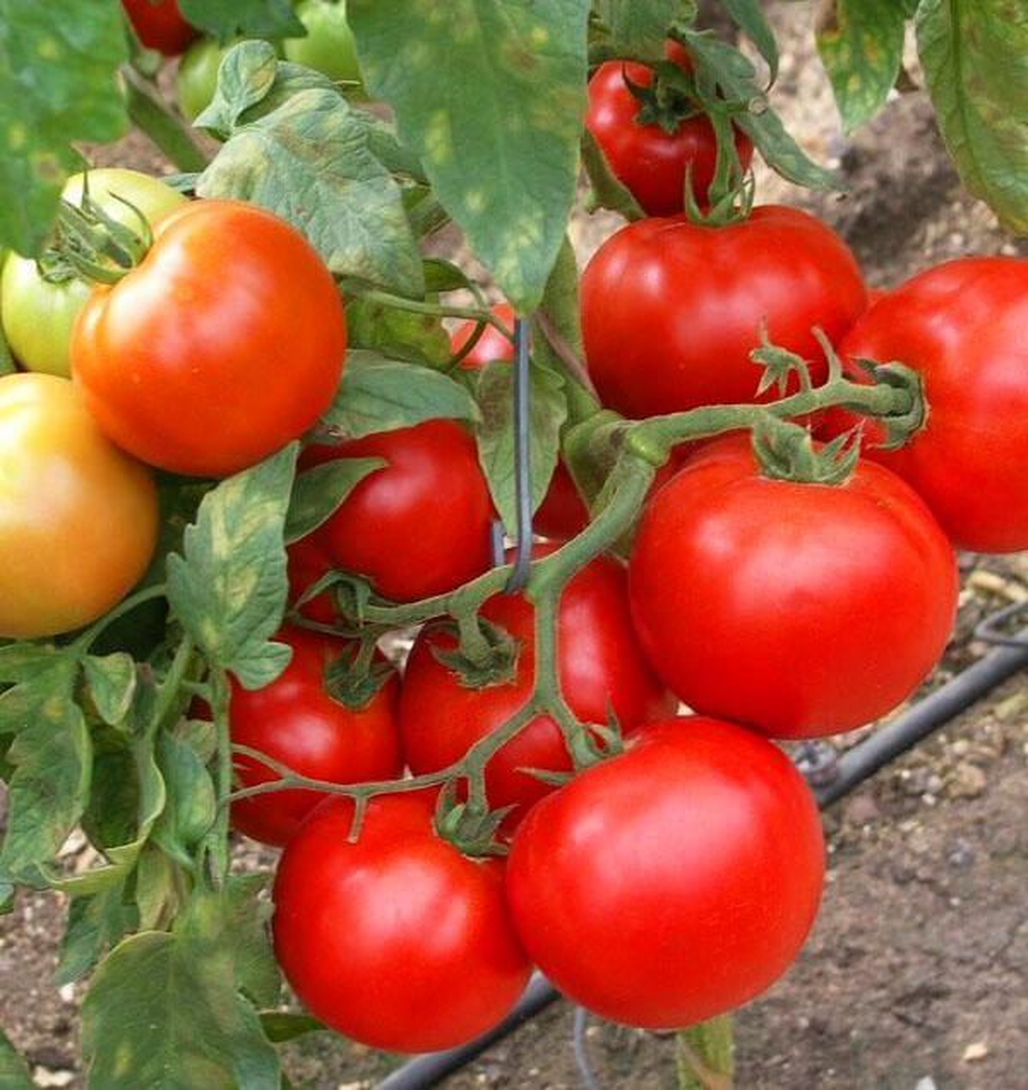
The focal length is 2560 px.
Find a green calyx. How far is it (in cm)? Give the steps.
Position in the image: (802, 453)
Opposite edges: (753, 443), (855, 465)
Span in the image = √((855 − 753)² + (465 − 443)²) = 104 px
Real span ≈ 2.4 cm
Depth = focal length × real span ÷ span in the image = 2560 × 2.4 ÷ 104 = 59.1 cm
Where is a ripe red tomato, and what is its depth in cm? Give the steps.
Position in the image: (790, 595)
Opposite edges: (629, 564), (951, 622)
Span in the image = √((951 − 629)² + (622 − 564)²) = 327 px
Real span ≈ 7.4 cm
Depth = focal length × real span ÷ span in the image = 2560 × 7.4 ÷ 327 = 57.9 cm
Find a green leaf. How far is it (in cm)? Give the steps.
Position in the image: (317, 177)
Opposite edges: (220, 72), (422, 292)
Span in the image = √((422 − 220)² + (292 − 72)²) = 299 px
Real span ≈ 7.0 cm
Depth = focal length × real span ÷ span in the image = 2560 × 7.0 ÷ 299 = 59.9 cm
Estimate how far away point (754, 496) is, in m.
0.583
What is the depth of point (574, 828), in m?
0.571
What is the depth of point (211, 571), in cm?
56.8
